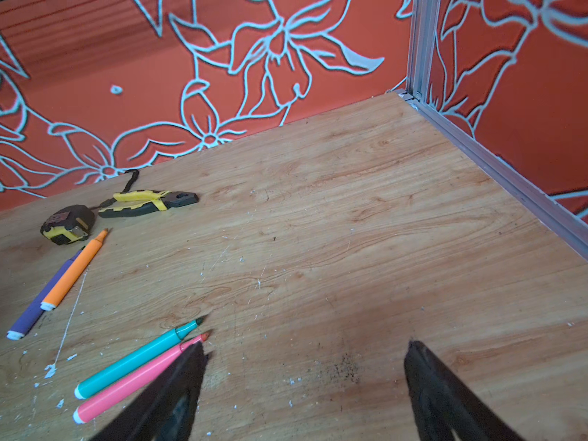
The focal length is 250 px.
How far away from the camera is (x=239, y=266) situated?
1.005ft

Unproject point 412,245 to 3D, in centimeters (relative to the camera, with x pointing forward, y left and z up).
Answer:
(26.7, -13.1, -2.5)

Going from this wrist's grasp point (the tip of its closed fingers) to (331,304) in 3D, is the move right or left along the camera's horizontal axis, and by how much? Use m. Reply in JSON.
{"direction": "right", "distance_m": 0.035}

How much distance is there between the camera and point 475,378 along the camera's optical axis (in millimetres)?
184

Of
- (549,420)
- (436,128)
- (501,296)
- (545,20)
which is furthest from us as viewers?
(436,128)

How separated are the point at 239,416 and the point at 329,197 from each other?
24.5 centimetres

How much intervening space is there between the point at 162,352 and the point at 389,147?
38.6 centimetres

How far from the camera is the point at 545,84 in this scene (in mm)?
282

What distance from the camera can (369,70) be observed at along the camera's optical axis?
0.498 m

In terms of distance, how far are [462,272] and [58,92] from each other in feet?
2.221

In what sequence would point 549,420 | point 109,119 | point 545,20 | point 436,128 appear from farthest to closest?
point 109,119 > point 436,128 > point 545,20 > point 549,420

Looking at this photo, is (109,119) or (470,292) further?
(109,119)

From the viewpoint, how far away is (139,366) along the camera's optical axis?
0.827 feet

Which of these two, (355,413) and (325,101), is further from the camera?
(325,101)

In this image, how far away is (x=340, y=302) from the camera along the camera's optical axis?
247mm

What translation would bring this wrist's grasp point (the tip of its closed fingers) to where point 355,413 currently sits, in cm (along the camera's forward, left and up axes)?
(9.4, -4.4, -9.0)

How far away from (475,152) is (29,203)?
87.7 centimetres

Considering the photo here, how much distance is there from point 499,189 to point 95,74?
65.0cm

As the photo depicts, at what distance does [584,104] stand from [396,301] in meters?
0.288

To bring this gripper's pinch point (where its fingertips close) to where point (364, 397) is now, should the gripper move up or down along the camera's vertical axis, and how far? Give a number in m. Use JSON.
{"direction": "down", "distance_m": 0.082}

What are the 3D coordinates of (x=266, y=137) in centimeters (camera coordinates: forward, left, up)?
(49.5, 5.5, 15.6)

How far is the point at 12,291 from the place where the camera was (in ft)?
1.246

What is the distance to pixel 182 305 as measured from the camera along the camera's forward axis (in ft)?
0.954

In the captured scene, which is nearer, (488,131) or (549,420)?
(549,420)

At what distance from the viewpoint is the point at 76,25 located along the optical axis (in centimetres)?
39.7

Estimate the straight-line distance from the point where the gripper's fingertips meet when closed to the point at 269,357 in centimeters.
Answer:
15.5

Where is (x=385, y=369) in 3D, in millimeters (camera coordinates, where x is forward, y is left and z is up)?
(203, -76, -115)
